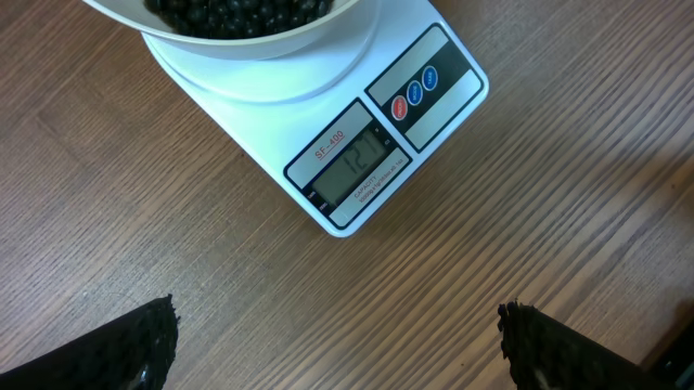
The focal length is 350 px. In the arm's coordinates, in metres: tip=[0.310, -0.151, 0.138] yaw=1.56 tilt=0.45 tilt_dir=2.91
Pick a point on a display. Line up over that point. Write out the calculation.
Display: at (360, 157)
Where the gripper would land: (323, 240)
Error right in the image ≈ 0.022 m
Error up in the image ≈ 0.056 m
Image right, in the arm's axes = (cos(yaw), sin(yaw)) = (cos(1.56), sin(1.56)) = (0.011, 1.000)
Image up, in the arm's axes = (-sin(yaw), cos(yaw)) = (-1.000, 0.011)
Move = error right · image right + error up · image up = 0.022 · (0.011, 1.000) + 0.056 · (-1.000, 0.011) = (-0.056, 0.023) m
Target = tip + move = (0.310, -0.151) + (-0.056, 0.023) = (0.254, -0.128) m
Distance to move = √((-0.056)² + 0.023²) = 0.061 m
Lined up to begin with (within 0.02 m)? 0.061 ≥ 0.02, so no
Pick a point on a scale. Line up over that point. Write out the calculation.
Scale: at (341, 112)
Where the gripper would land: (323, 240)
Error right in the image ≈ 0.009 m
Error up in the image ≈ 0.084 m
Image right, in the arm's axes = (cos(yaw), sin(yaw)) = (cos(1.56), sin(1.56)) = (0.011, 1.000)
Image up, in the arm's axes = (-sin(yaw), cos(yaw)) = (-1.000, 0.011)
Move = error right · image right + error up · image up = 0.009 · (0.011, 1.000) + 0.084 · (-1.000, 0.011) = (-0.084, 0.010) m
Target = tip + move = (0.310, -0.151) + (-0.084, 0.010) = (0.226, -0.141) m
Distance to move = √((-0.084)² + 0.010²) = 0.085 m
Lined up to begin with (within 0.02 m)? 0.085 ≥ 0.02, so no
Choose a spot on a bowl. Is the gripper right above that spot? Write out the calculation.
Bowl: at (246, 47)
Where the gripper would land: (323, 240)
Error right in the image ≈ -0.035 m
Error up in the image ≈ 0.091 m
Image right, in the arm's axes = (cos(yaw), sin(yaw)) = (cos(1.56), sin(1.56)) = (0.011, 1.000)
Image up, in the arm's axes = (-sin(yaw), cos(yaw)) = (-1.000, 0.011)
Move = error right · image right + error up · image up = -0.035 · (0.011, 1.000) + 0.091 · (-1.000, 0.011) = (-0.091, -0.034) m
Target = tip + move = (0.310, -0.151) + (-0.091, -0.034) = (0.219, -0.185) m
Distance to move = √((-0.091)² + (-0.034)²) = 0.097 m
Lined up (within 0.02 m)? 0.097 ≥ 0.02, so no
